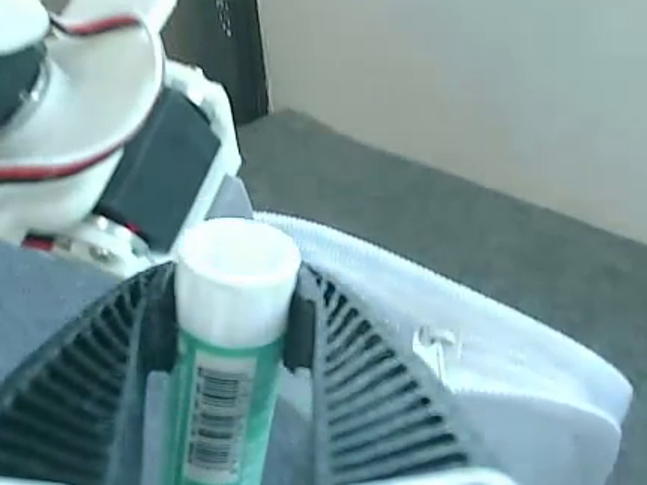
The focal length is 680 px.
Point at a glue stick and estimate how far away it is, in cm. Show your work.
Pixel: (233, 331)
Edges: (176, 363), (278, 371)
Apparent span = sqrt((278 - 176)^2 + (371 - 363)^2) = 102 px
True span: about 1.7 cm
Depth = focal length * true span / apparent span = 680 * 1.7 / 102 = 11.3 cm
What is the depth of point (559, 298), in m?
0.448
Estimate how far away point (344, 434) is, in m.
0.086
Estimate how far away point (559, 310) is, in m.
0.438
